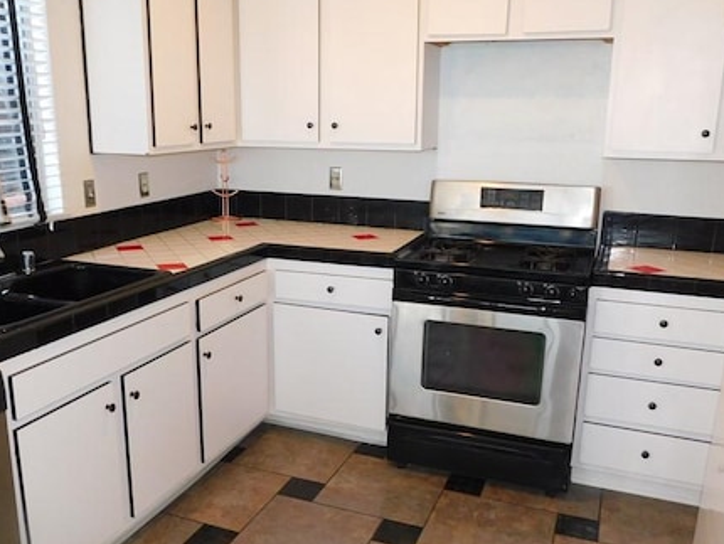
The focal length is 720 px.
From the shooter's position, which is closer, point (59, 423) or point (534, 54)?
point (59, 423)

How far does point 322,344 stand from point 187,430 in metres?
0.78

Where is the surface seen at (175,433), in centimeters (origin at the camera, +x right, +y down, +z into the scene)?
(-72, 62, 270)

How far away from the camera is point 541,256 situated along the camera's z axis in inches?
124

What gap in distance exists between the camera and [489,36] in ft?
10.3

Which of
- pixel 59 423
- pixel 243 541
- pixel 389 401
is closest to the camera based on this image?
pixel 59 423

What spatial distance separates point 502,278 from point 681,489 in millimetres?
1119

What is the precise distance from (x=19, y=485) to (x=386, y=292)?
1.67m

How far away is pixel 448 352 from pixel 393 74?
127 centimetres

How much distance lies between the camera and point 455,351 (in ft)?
9.89

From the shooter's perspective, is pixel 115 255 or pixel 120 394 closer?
pixel 120 394

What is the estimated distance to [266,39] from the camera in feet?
11.4

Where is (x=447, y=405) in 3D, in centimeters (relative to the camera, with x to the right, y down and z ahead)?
(36, 57, 306)

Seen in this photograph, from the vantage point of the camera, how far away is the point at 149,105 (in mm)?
2918

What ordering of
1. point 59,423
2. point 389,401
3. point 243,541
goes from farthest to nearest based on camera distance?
point 389,401 → point 243,541 → point 59,423

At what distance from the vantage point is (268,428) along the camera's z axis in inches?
138

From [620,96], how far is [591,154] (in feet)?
1.34

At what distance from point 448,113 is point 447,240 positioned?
2.02 ft

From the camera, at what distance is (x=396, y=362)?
10.2 ft

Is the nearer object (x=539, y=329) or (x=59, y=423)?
(x=59, y=423)

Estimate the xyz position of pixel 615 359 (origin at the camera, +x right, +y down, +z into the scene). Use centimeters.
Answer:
(100, 35, 291)

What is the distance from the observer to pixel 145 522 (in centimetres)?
265

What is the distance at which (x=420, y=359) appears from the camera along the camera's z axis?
307 cm
